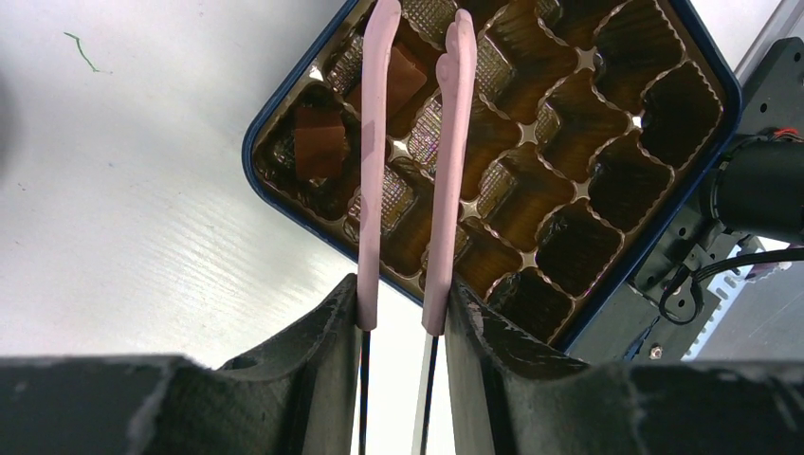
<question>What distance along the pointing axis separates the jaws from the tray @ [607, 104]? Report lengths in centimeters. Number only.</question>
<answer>9.2</answer>
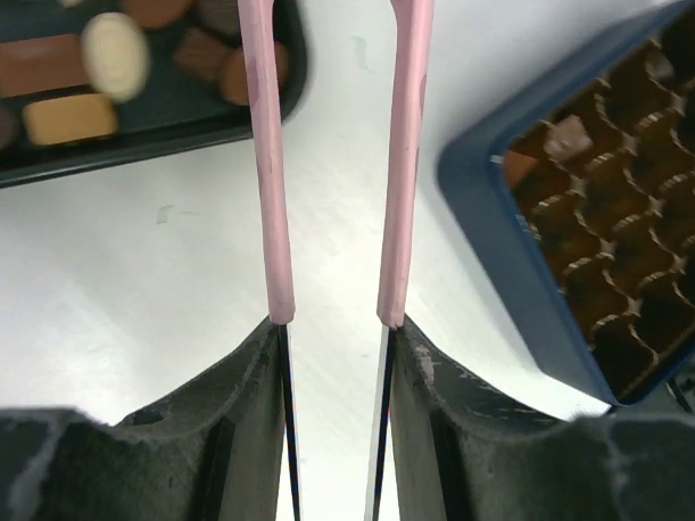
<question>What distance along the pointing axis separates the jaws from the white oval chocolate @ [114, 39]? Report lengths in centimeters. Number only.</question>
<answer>13.0</answer>
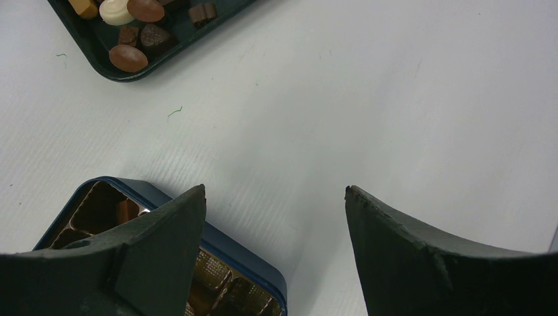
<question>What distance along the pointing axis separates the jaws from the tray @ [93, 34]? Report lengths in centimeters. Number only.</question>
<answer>19.7</answer>
